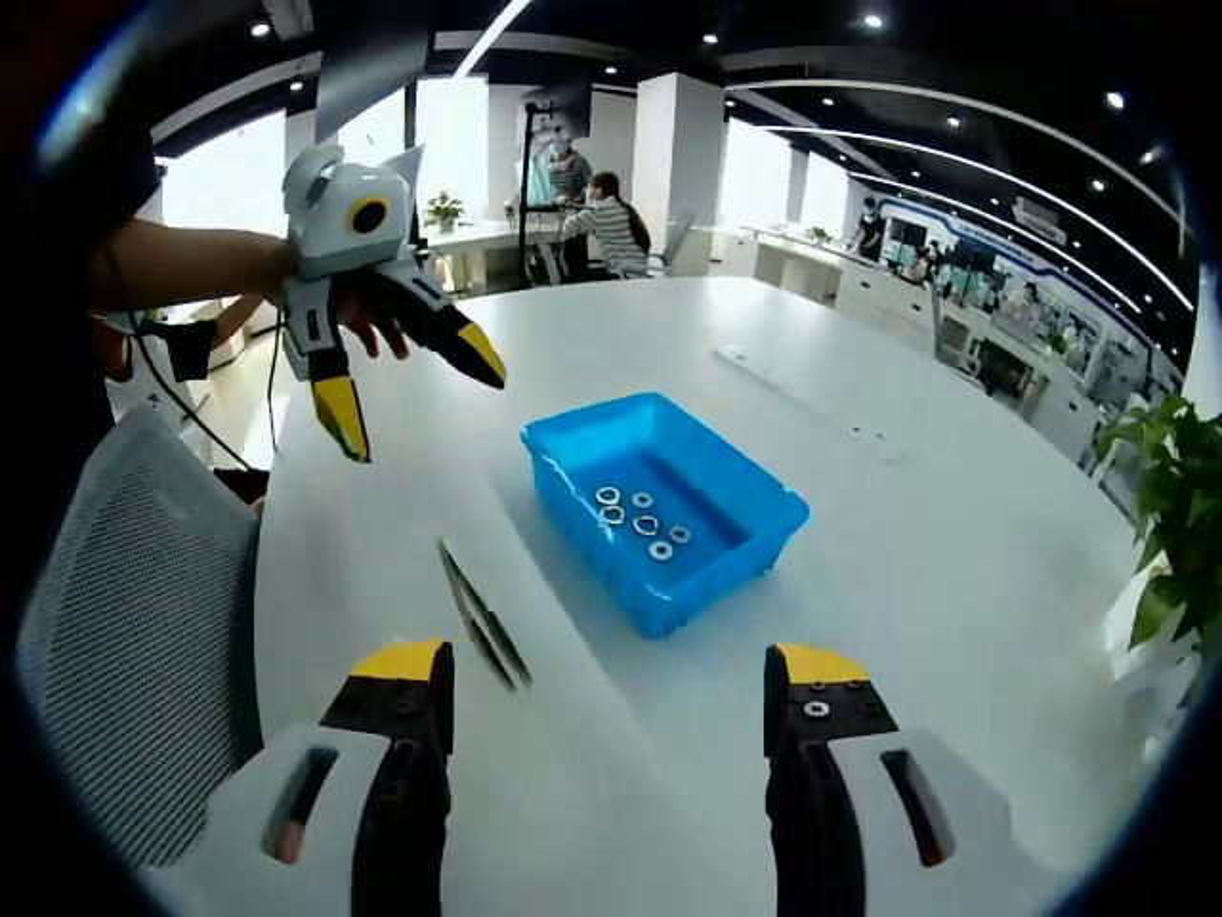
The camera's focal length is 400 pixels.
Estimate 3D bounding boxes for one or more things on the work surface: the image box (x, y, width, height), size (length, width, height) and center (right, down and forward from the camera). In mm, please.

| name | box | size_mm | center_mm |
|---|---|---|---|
| blue plastic bin | [521, 394, 289, 244] | [174, 128, 55] | [29, 24, 265] |

